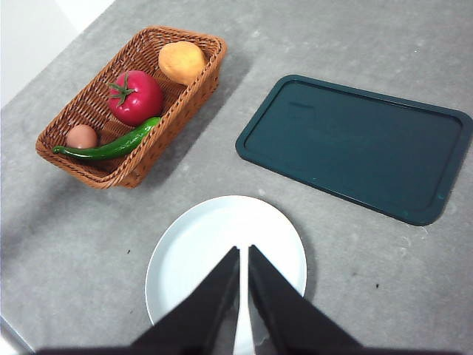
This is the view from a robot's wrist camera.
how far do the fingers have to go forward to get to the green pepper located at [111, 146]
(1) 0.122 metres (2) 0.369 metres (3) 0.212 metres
(2)

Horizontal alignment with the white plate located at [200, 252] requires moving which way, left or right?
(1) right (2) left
(2)

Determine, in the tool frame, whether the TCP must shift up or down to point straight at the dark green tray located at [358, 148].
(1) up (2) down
(2)

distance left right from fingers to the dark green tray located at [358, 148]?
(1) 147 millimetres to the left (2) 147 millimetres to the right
(2)

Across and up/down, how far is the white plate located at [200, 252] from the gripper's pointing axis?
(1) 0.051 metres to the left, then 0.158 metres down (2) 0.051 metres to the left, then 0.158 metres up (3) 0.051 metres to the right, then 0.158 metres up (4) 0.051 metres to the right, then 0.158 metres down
(1)

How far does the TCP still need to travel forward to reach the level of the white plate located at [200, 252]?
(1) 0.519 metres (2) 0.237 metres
(2)

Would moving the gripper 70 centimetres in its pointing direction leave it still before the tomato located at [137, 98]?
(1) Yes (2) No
(2)

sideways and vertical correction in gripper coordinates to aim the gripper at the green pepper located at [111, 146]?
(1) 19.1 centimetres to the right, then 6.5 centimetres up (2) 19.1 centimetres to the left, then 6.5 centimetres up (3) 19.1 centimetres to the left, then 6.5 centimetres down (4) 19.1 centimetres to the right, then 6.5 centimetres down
(3)

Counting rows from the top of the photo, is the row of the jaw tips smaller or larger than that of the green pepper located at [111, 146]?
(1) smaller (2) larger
(2)

